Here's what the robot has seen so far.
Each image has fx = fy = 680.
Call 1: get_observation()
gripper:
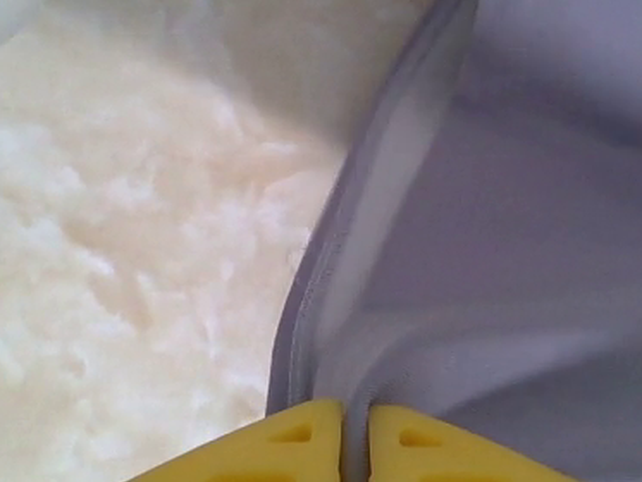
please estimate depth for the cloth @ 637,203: 0.296 meters
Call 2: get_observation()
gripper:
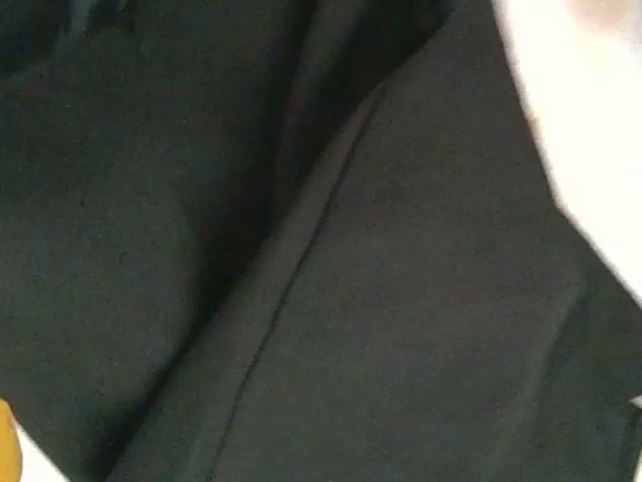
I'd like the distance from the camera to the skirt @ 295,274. 0.287 meters
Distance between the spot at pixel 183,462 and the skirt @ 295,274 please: 0.084 meters
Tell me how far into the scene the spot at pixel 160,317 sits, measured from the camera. 0.272 meters
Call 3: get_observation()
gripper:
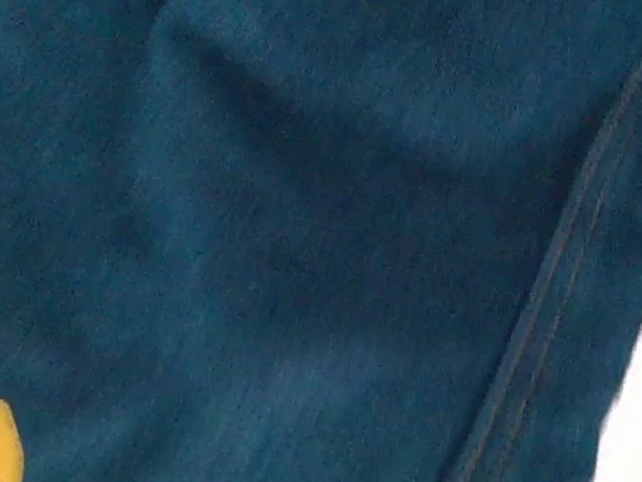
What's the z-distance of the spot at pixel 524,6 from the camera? 0.201 meters
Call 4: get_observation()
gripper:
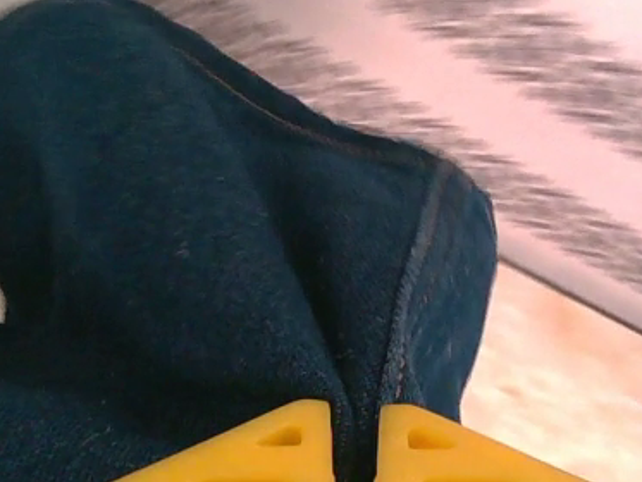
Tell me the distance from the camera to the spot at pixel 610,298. 0.643 meters
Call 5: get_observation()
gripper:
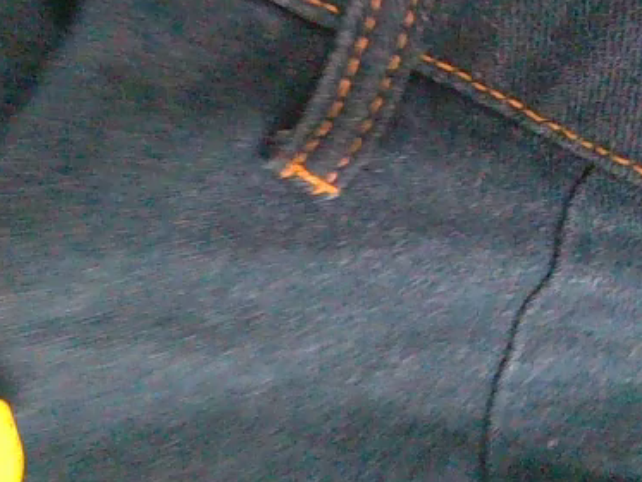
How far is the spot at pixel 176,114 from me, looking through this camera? 0.109 meters
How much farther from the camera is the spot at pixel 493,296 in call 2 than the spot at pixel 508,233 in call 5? 0.194 meters
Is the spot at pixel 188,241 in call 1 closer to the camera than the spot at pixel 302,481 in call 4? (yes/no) no
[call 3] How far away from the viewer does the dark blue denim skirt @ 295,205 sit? 0.197 meters
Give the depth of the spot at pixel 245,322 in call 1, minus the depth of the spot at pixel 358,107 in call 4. -0.242 meters
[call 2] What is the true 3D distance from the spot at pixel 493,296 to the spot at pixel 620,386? 0.108 meters
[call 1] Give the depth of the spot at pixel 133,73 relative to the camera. 0.271 meters
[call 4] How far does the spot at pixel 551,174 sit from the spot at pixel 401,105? 0.132 meters
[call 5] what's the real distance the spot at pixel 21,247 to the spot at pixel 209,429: 0.045 meters
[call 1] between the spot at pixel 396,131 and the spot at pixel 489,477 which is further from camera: the spot at pixel 396,131
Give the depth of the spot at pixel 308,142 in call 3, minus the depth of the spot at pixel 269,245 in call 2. -0.085 meters
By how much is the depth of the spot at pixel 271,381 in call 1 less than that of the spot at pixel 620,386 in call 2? 0.088 meters
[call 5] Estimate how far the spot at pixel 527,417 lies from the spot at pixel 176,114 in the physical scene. 0.090 meters
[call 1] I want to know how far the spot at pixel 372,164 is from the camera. 0.292 meters
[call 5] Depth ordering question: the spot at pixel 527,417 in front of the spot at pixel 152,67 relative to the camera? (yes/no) no
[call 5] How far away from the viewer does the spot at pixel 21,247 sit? 0.107 meters
